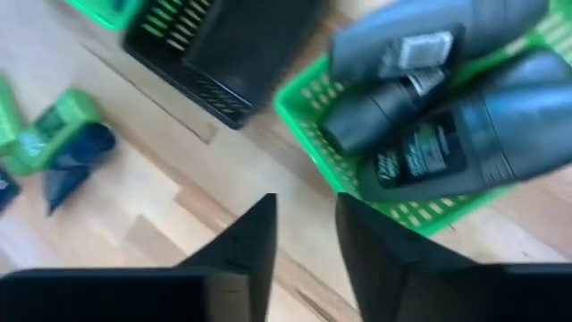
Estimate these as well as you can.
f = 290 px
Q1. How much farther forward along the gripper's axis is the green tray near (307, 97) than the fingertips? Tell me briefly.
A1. Around 8.8 cm forward.

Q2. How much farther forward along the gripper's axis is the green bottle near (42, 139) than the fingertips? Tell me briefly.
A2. Around 14.8 cm forward.

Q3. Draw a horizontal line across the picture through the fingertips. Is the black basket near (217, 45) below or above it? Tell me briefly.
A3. The black basket near (217, 45) appears above the fingertips in the picture.

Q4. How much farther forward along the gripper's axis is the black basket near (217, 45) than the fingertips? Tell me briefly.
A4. Around 16.2 cm forward.

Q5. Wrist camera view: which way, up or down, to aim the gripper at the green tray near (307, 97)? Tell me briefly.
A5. Go up to aim at the green tray near (307, 97).

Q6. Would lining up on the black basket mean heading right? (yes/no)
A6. no

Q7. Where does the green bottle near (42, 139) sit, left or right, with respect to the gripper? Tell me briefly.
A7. Left, no doubt.

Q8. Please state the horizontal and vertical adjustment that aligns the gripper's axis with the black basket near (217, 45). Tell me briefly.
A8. It's 6.5 cm left and 6.0 cm up.

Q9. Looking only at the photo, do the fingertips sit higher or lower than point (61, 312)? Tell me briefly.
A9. In the photo, the fingertips appear higher than point (61, 312).

